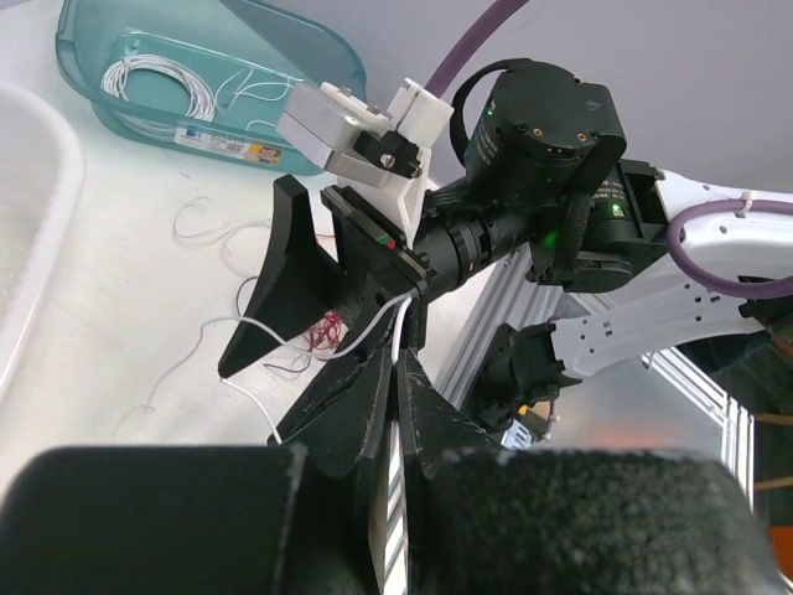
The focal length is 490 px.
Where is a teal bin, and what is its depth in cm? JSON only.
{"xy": [249, 48], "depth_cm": 72.1}
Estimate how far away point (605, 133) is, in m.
0.227
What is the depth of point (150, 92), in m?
0.629
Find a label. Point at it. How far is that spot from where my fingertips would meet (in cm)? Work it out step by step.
Where the fingertips would meet: at (394, 361), depth ≈ 14.9 cm
Label: at (227, 145), depth ≈ 59.2 cm
Ahead = object depth − fingertip depth = 59.2 − 14.9 = 44.3 cm
Right of the fingertips ≈ -20.9 cm
Down from the fingertips ≈ -21.2 cm
Total distance = √(ahead² + right² + down²) = √(44.3² + (-20.9)² + (-21.2)²) = 53.4 cm
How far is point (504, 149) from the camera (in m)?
0.230
